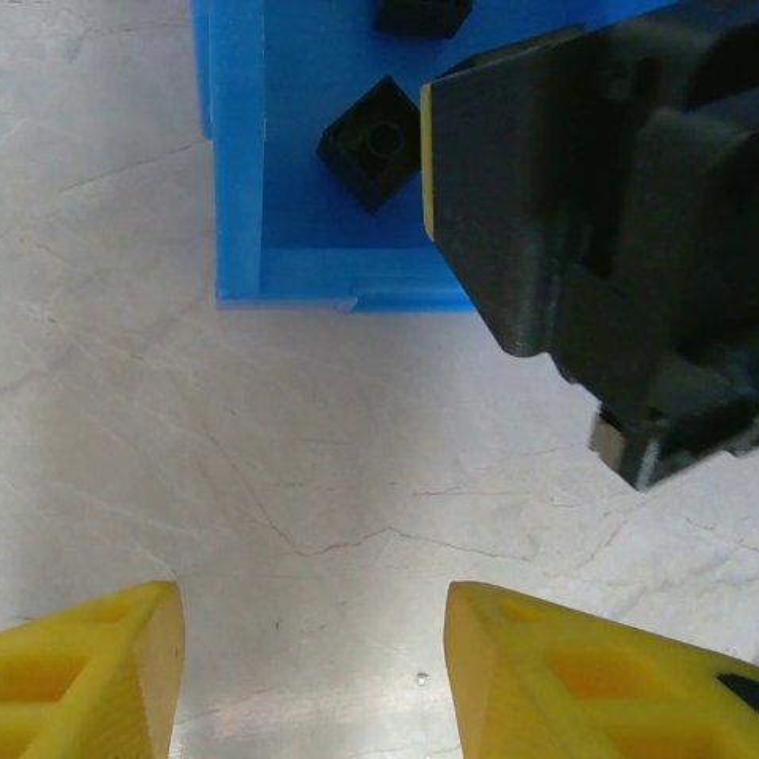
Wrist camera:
Relative to the jaws, the side-to-side position of the blue tray at <283, 64> is 10 millimeters left.
In the wrist camera frame, the gripper points at the blue tray at <283, 64> by going up.
Projected onto the approach axis, the distance from the fingertips to the blue tray at <283, 64> comes to 192 millimeters.
